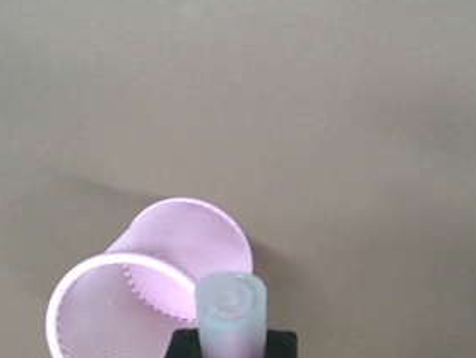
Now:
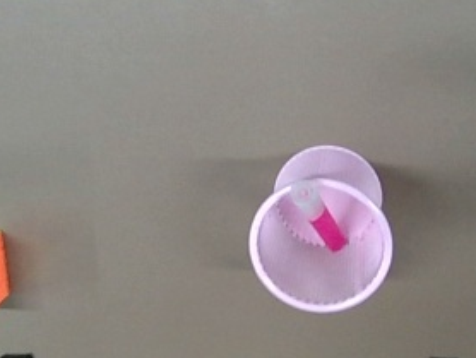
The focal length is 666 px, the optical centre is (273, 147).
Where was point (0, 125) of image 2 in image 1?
out of view
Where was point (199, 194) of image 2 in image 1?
[39, 209]
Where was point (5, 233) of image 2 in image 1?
out of view
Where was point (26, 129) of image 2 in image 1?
out of view
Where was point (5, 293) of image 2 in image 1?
out of view
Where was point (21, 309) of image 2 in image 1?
out of view
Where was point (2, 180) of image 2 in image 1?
out of view
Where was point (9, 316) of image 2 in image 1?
out of view
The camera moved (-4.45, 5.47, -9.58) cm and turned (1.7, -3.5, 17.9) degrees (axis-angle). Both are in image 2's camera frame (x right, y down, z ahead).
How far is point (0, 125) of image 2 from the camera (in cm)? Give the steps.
Same point in image 1: out of view, so can't triangulate
Depth by eye ≈ 53.1 cm
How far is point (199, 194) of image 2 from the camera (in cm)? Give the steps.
Same point in image 1: (39, 209)
Lens distortion: small
With the camera's turn undone = (39, 209) rotated by (-1.7, 3.5, -17.9) degrees = (115, 289)
Disparity in y = 289 − 194 = 95 px
Pixels from centre = 289 − 147 = 142 px
Depth = (focal length × move down − pixels from centre × move ahead) / disparity = (666 × 5.47 − 142 × (-9.58)) / 95 = (3643.02 − (-1360.36)) / 95 = 5003.38 / 95 = 52.7 cm
